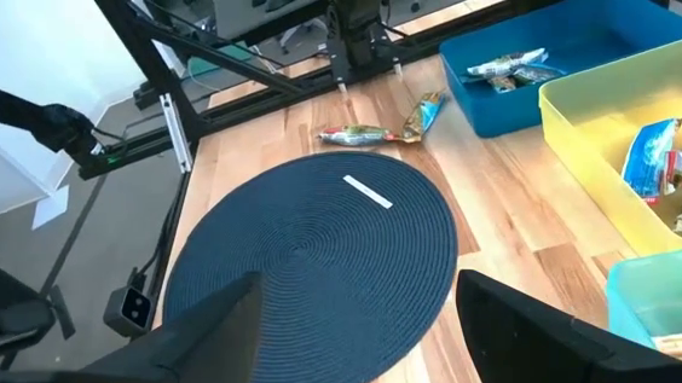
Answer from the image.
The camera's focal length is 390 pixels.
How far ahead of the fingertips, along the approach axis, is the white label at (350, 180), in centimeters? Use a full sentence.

The along-axis distance from the fingertips to the white label at (350, 180) works out to 43.5 centimeters.

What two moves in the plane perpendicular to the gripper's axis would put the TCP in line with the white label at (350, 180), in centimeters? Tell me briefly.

You'd move 2.6 centimeters right and 8.8 centimeters down.

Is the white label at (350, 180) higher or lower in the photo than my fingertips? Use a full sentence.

The white label at (350, 180) is higher in the photo.

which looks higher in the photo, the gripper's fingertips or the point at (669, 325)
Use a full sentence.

In the photo, the gripper's fingertips appear higher than the point at (669, 325).

